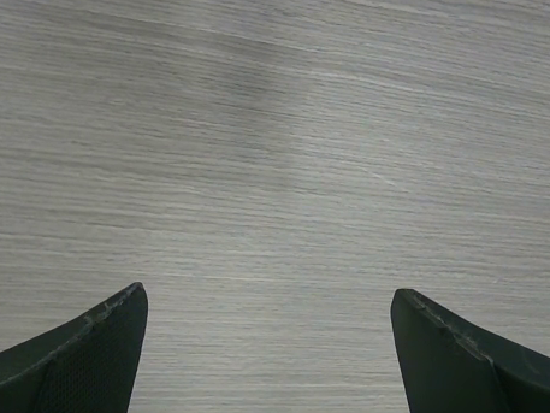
Which of the point at <76, 375> and the point at <45, 102> is at the greater distance from the camera?
The point at <45, 102>.

Which is farther out, the point at <160, 105> or the point at <473, 155>?
The point at <473, 155> is farther.

Please report the distance between the lens and the point at <459, 171>.
That's 27.5 cm.

Depth estimate for the point at <425, 225>, please.
Approximately 28.3 cm.

From where this photo was taken, how far away is the point at <151, 213>?
Close to 25.0 cm.

